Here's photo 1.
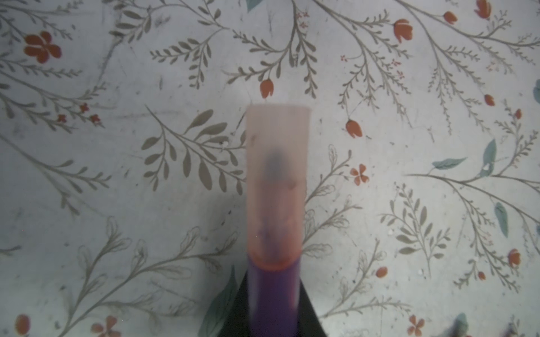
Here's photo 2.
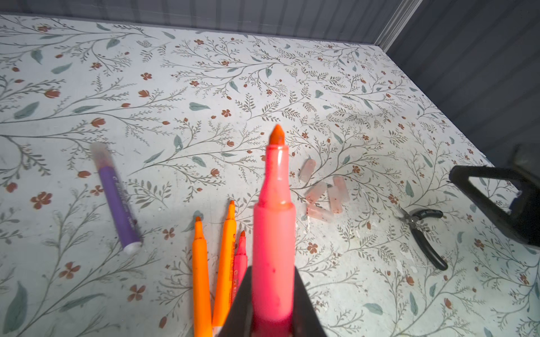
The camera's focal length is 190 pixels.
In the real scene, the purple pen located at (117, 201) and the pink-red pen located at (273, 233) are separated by 21.3cm, point to point.
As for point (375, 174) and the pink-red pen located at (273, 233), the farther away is point (375, 174).
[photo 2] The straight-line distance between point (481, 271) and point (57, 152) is 59.8cm.
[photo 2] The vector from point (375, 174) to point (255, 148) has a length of 21.8cm.
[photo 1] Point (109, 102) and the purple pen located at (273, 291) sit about 11.1cm from each other.
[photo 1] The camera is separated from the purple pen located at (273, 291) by 7.5cm.
